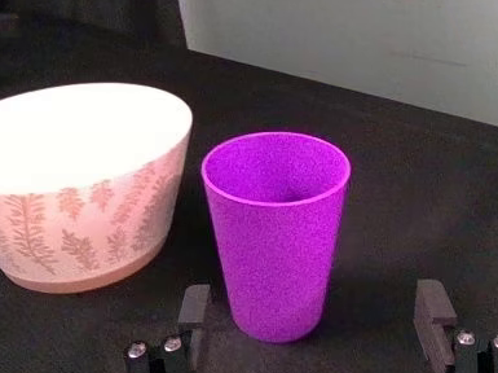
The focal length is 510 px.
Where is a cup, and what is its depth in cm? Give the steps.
Location: (274, 185)
Opposite edges: (244, 330), (283, 132)
Apparent size = √((283 - 244)² + (330 - 132)²) = 202 px
Real size ≈ 9.5 cm
Distance = focal length × real size / apparent size = 510 × 9.5 / 202 = 24.0 cm
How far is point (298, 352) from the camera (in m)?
0.233
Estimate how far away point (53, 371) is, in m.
0.223
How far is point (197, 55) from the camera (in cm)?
63.5
